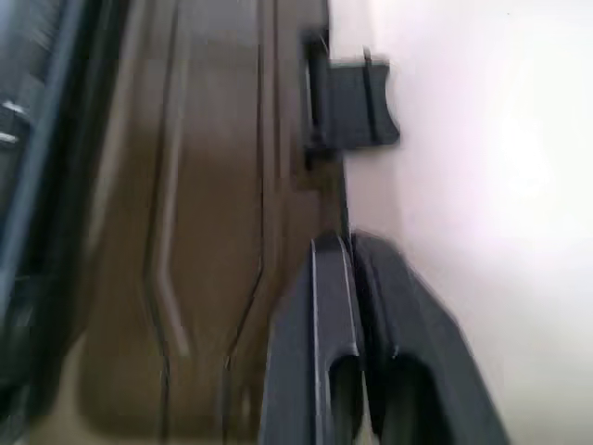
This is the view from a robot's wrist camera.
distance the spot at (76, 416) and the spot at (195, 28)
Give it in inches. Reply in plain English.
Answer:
4.8 in
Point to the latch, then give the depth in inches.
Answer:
(347, 103), 4.3 in
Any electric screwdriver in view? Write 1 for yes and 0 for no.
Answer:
0
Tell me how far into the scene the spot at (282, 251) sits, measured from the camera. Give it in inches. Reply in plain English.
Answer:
Looks like 3.8 in.
